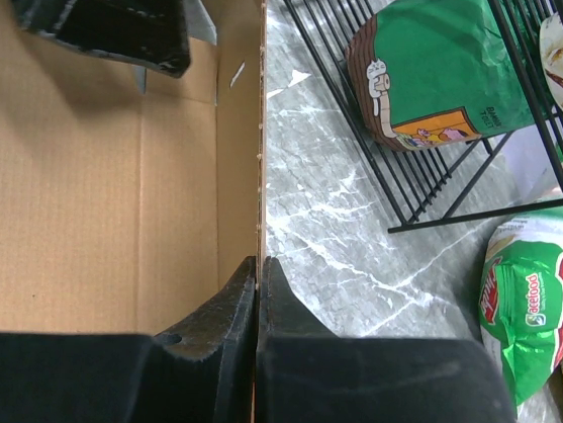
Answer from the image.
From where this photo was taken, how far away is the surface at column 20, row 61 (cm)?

~19.5 centimeters

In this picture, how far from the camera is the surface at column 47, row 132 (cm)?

~19.7 centimeters

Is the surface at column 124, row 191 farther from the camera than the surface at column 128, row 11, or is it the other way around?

The surface at column 124, row 191

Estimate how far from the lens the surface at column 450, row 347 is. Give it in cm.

~3.4 centimeters

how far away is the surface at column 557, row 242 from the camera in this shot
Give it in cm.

~36.8 centimeters

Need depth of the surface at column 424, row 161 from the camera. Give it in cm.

~39.8 centimeters

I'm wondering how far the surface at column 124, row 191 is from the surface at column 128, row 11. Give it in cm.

~9.1 centimeters

